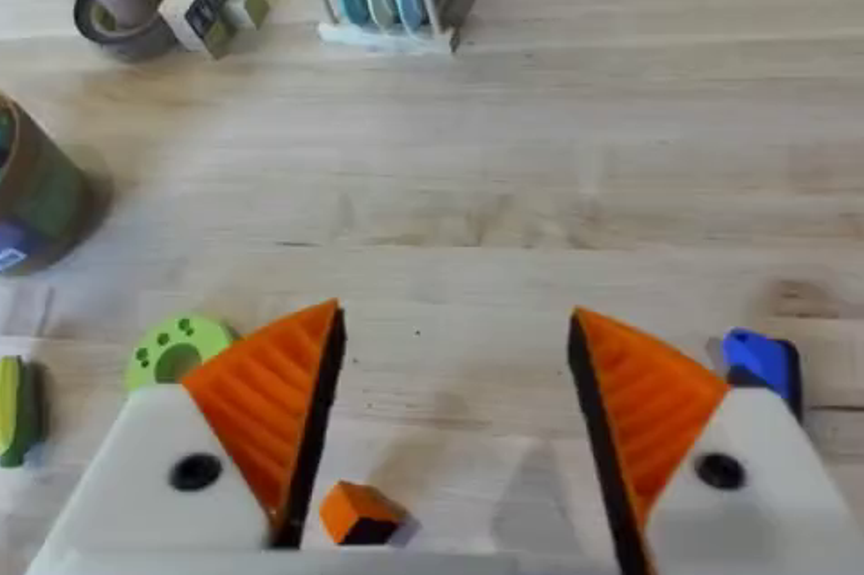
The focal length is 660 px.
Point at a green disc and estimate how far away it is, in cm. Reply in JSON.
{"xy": [188, 337], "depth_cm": 49.3}
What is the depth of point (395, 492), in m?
0.440
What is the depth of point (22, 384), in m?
0.506
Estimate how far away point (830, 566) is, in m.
0.127
